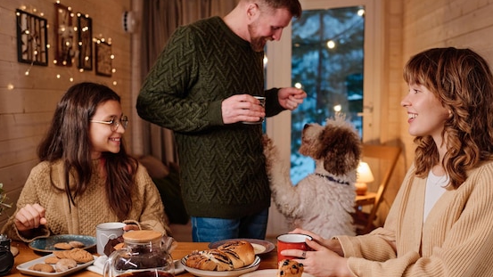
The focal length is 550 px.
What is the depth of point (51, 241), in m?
1.74
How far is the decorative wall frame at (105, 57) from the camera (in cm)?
460.2
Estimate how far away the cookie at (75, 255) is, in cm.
156.8
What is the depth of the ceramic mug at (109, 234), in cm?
164.3
